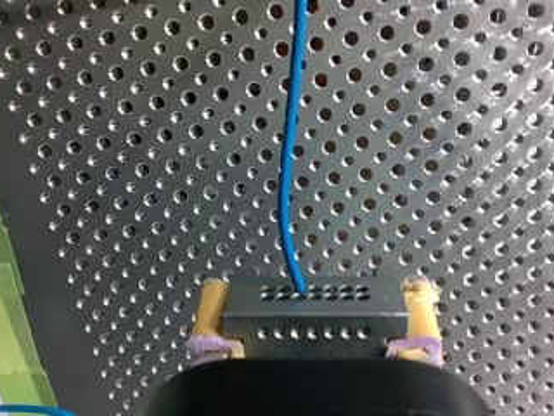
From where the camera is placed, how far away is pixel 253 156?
32.6 cm

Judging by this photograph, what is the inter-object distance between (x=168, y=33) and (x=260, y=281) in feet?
0.746

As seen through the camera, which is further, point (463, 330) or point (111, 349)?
point (111, 349)

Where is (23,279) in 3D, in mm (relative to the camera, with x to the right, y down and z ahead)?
(-178, 51, 380)

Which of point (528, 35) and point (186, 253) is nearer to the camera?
point (528, 35)

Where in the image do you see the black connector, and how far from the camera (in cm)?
[314,316], 11.1 cm

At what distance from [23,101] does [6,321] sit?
16.5cm

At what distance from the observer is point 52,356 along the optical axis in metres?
0.400

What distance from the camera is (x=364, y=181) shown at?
323 millimetres

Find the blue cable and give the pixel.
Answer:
[288, 174]

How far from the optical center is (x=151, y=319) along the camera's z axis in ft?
1.237

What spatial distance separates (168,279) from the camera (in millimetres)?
366

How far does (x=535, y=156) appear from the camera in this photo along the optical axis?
1.002ft

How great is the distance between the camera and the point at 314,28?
11.68 inches

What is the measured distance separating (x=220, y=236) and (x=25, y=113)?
142mm

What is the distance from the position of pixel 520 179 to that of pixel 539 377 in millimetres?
148

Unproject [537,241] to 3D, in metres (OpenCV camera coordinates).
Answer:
(0.165, 0.021, 0.322)

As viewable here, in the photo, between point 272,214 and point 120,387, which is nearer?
point 272,214

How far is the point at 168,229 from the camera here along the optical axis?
13.82 inches
